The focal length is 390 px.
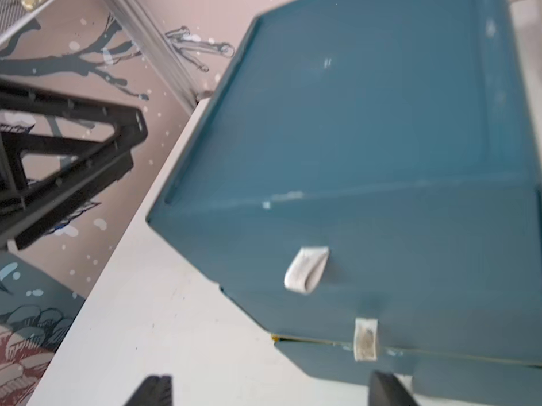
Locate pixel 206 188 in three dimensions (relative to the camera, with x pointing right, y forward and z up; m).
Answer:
(-0.035, 0.208, 0.008)

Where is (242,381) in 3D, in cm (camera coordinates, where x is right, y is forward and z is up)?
(-2.9, 39.4, -16.3)

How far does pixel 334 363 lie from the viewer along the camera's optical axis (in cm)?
31.3

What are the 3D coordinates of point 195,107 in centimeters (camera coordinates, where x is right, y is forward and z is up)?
(-18.2, 90.5, 21.5)

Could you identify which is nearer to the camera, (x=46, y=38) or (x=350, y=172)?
(x=350, y=172)

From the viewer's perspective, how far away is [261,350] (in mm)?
405

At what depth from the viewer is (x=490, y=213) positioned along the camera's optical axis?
0.145m

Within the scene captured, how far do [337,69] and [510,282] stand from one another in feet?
0.434

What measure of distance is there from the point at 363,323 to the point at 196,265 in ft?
0.344

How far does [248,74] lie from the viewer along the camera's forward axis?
0.886 feet

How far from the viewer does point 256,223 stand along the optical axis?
0.632 ft

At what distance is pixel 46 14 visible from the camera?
64.0 centimetres

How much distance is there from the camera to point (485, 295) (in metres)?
0.183

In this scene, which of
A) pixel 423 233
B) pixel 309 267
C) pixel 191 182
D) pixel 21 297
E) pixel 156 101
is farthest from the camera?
pixel 156 101

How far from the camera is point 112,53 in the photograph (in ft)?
2.453

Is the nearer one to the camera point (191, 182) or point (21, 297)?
point (191, 182)

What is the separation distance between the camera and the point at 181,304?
49.5 cm

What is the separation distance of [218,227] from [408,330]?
4.89 inches

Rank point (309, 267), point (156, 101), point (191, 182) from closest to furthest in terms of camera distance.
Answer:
point (309, 267) < point (191, 182) < point (156, 101)

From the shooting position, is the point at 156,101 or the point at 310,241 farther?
the point at 156,101

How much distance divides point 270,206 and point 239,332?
0.928 feet

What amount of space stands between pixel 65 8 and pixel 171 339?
57.6cm

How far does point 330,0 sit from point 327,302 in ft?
0.664
